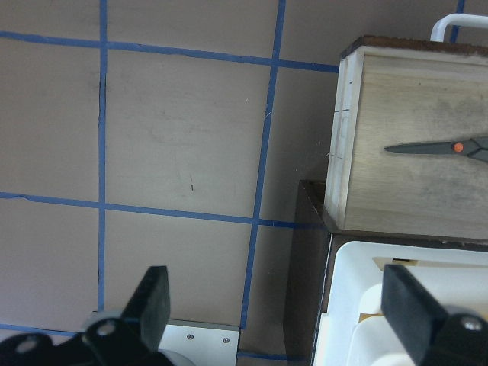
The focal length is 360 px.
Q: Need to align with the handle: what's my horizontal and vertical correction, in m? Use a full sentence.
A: In its own frame, the gripper should go toward the handle by 0.181 m right and 0.155 m up.
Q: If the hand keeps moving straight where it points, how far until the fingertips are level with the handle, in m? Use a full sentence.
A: Ignoring sideways offset, the handle is ahead of the fingertips along the gripper's pointing direction by 0.227 m.
